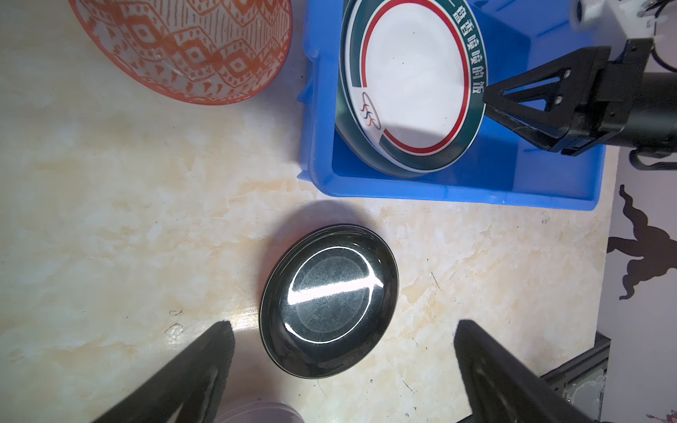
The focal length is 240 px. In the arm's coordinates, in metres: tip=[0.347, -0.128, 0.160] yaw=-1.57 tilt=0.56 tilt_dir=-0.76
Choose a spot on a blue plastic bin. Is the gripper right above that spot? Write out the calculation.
Blue plastic bin: pixel (504, 172)
Going straight down, the gripper lands at: (282, 255)
Offset right in the picture ≈ 0.336 m
Offset up in the picture ≈ 0.074 m
Picture right, in the arm's axes = (cos(yaw), sin(yaw)) = (cos(-1.57), sin(-1.57)) = (0.001, -1.000)
Picture up, in the arm's axes = (-sin(yaw), cos(yaw)) = (1.000, 0.001)
Move = offset right * picture right + offset up * picture up = 0.336 * (0.001, -1.000) + 0.074 * (1.000, 0.001) = (0.074, -0.336) m
Goal = tip + move = (0.347, -0.128) + (0.074, -0.336) = (0.421, -0.464) m
Length of the move = sqrt(0.074^2 + (-0.336)^2) = 0.344 m
Lined up (within 0.02 m)? 0.344 >= 0.02, so no
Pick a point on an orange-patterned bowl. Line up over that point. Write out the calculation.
Orange-patterned bowl: pixel (205, 51)
Going straight down, the gripper lands at: (282, 255)
Offset right in the picture ≈ -0.054 m
Offset up in the picture ≈ 0.155 m
Picture right, in the arm's axes = (cos(yaw), sin(yaw)) = (cos(-1.57), sin(-1.57)) = (0.001, -1.000)
Picture up, in the arm's axes = (-sin(yaw), cos(yaw)) = (1.000, 0.001)
Move = offset right * picture right + offset up * picture up = -0.054 * (0.001, -1.000) + 0.155 * (1.000, 0.001) = (0.155, 0.054) m
Goal = tip + move = (0.347, -0.128) + (0.155, 0.054) = (0.502, -0.074) m
Length of the move = sqrt(0.155^2 + 0.054^2) = 0.164 m
Lined up before moving (within 0.02 m)? 0.164 >= 0.02, so no
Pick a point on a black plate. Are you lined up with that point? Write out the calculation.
Black plate: pixel (330, 293)
Going straight down, the gripper lands at: (282, 255)
Offset right in the picture ≈ 0.052 m
Offset up in the picture ≈ -0.049 m
Picture right, in the arm's axes = (cos(yaw), sin(yaw)) = (cos(-1.57), sin(-1.57)) = (0.001, -1.000)
Picture up, in the arm's axes = (-sin(yaw), cos(yaw)) = (1.000, 0.001)
Move = offset right * picture right + offset up * picture up = 0.052 * (0.001, -1.000) + (-0.049) * (1.000, 0.001) = (-0.049, -0.052) m
Goal = tip + move = (0.347, -0.128) + (-0.049, -0.052) = (0.298, -0.180) m
Length of the move = sqrt((-0.049)^2 + (-0.052)^2) = 0.071 m
Lined up (within 0.02 m)? 0.071 >= 0.02, so no
